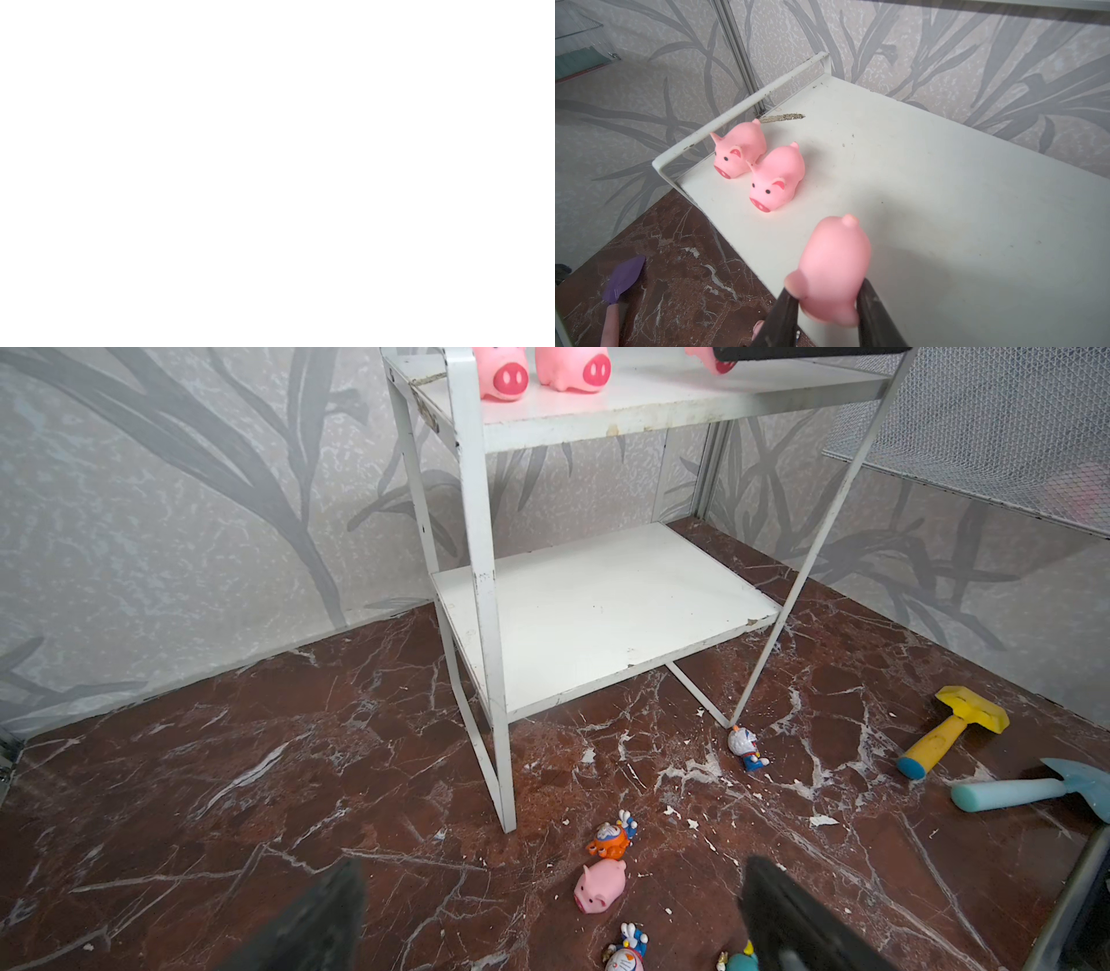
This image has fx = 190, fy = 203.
Question: between the shelf at (x=946, y=180) and the point at (x=635, y=309) which is further from camera
Answer: The point at (x=635, y=309), it's more distant.

Question: Out of the point at (x=1045, y=251) and the point at (x=594, y=86), which one is the farther away?
Answer: My answer is the point at (x=594, y=86).

Question: From where the camera stands, is the point at (x=916, y=239) or the point at (x=594, y=214) closer?
Answer: The closer one is the point at (x=916, y=239).

